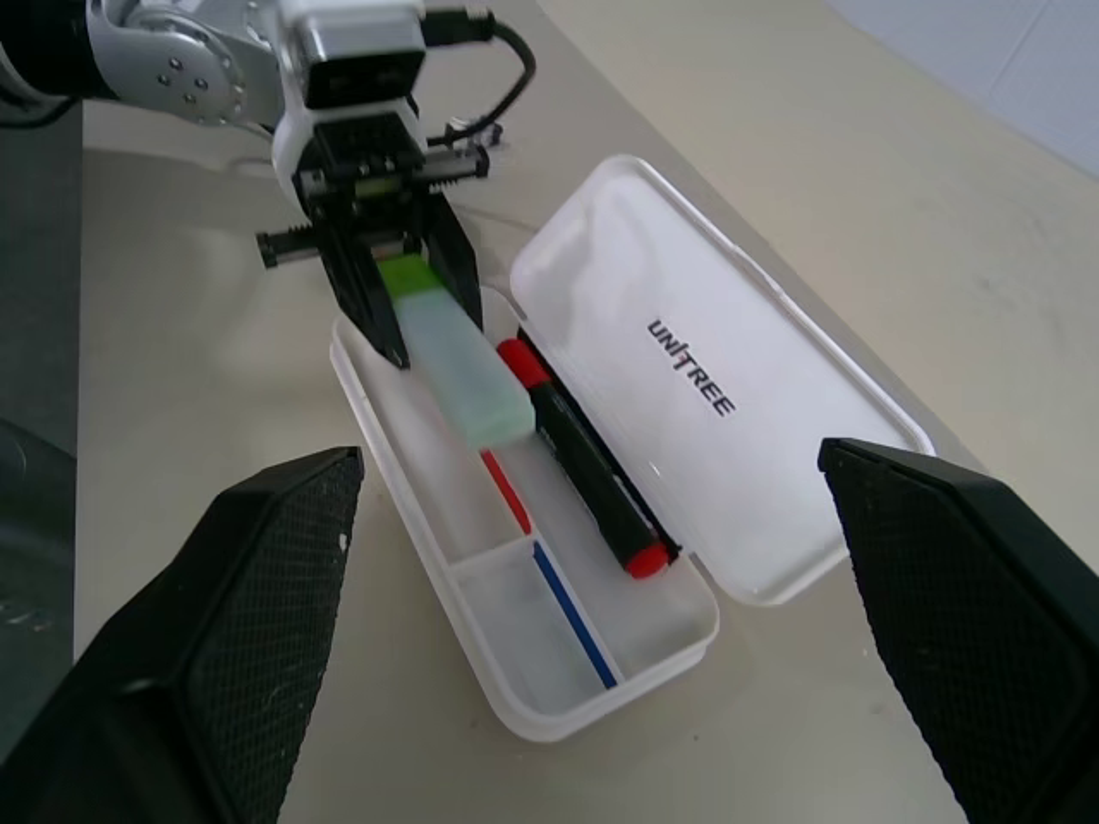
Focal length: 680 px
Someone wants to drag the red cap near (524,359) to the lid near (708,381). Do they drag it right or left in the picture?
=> right
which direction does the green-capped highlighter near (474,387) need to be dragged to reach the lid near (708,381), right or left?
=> right
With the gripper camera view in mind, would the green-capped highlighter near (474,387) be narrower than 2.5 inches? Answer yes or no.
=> yes
